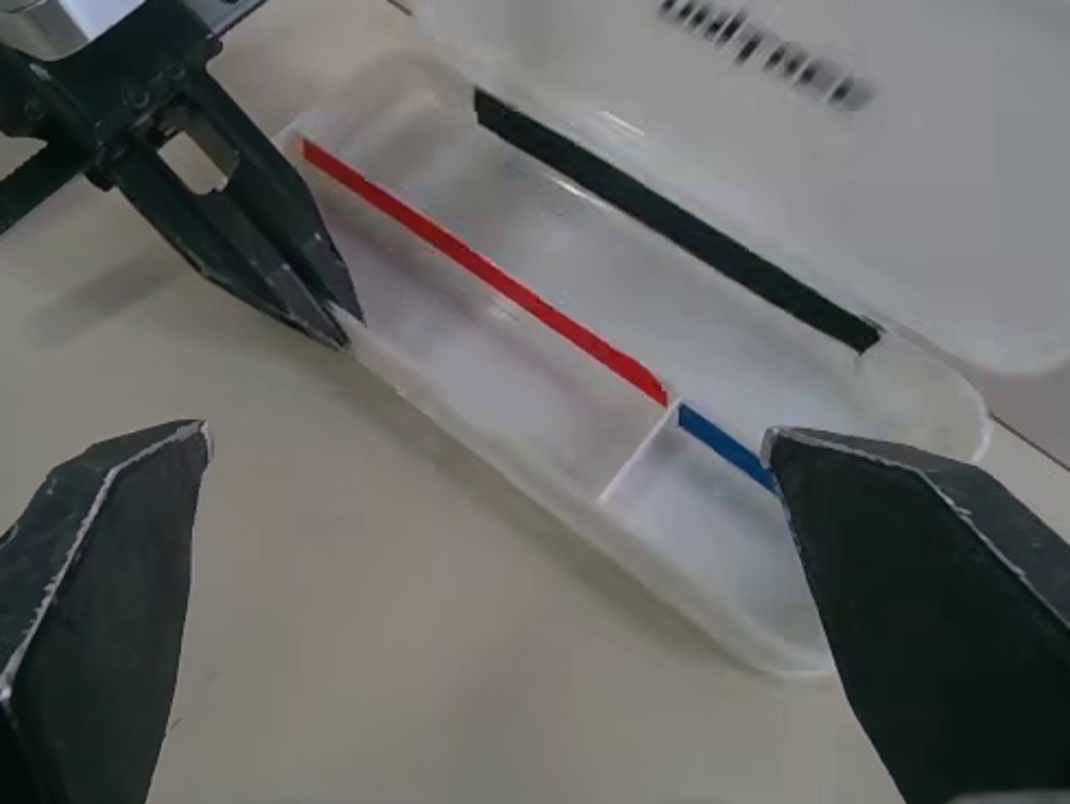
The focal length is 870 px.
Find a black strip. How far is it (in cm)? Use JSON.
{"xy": [708, 245], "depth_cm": 24.7}
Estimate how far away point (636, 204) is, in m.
0.258
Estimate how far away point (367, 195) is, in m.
0.265
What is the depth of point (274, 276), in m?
0.220
